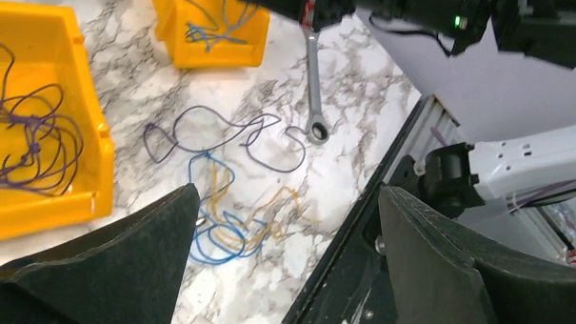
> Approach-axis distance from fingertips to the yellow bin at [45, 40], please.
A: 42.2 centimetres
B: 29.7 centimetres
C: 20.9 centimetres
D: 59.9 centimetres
C
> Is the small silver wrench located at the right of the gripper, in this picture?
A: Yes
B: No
A
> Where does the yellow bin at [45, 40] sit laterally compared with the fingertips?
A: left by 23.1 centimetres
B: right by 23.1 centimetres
A
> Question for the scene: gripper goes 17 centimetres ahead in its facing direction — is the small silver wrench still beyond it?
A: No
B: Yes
B
